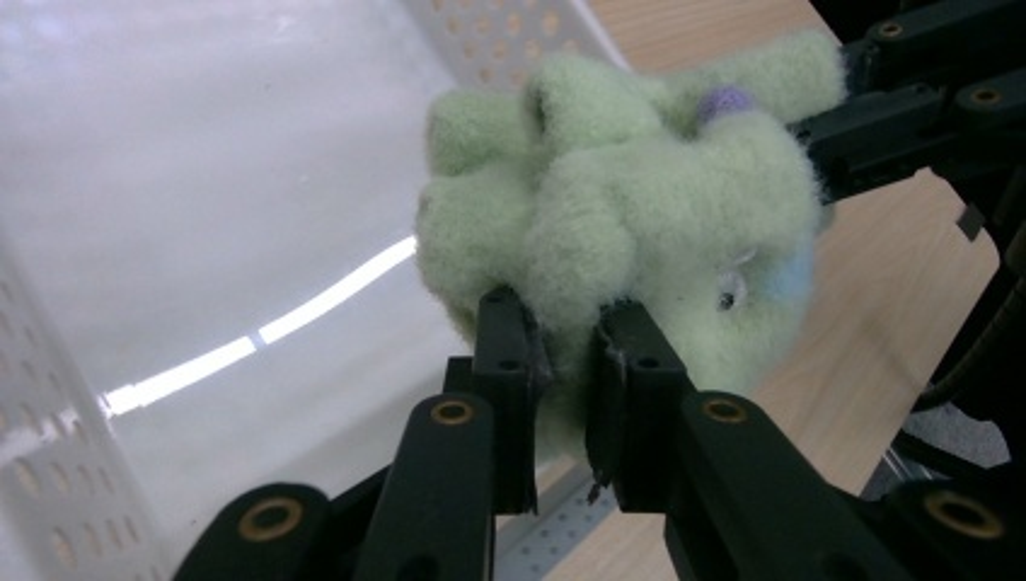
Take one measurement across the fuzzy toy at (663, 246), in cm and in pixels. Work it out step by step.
True size ≈ 7.2 cm
Opposite edges: (418, 268), (816, 233)
Size in pixels = √((816 − 418)² + (268 − 233)²) = 400 px
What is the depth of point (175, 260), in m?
0.186
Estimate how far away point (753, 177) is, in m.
0.087
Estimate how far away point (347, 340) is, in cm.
20.2
